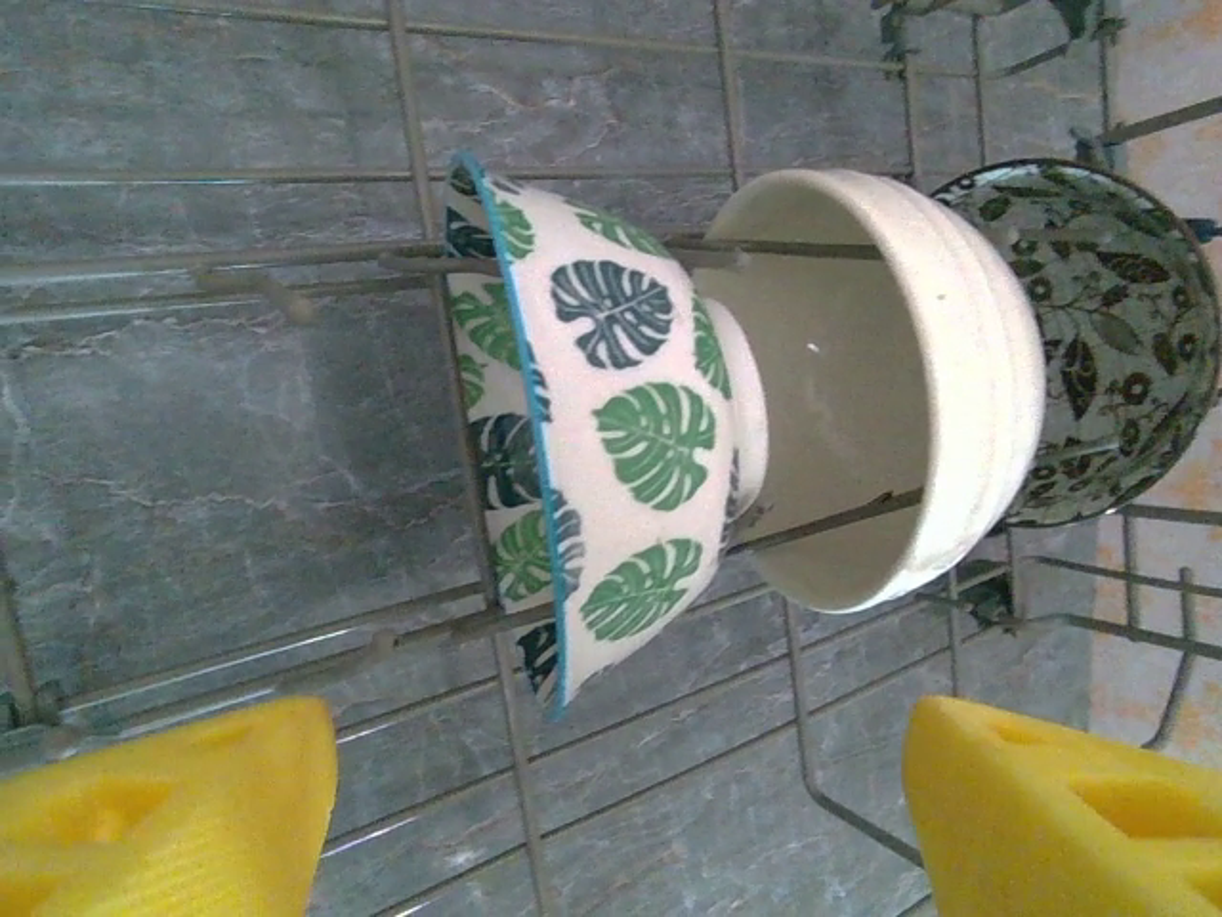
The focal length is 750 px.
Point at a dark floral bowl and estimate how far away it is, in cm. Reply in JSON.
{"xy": [1108, 335], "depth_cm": 25.9}
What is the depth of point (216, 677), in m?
0.211
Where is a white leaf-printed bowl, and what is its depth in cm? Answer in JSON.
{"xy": [604, 430], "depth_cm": 12.0}
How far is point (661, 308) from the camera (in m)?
0.135
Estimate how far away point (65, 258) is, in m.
0.191
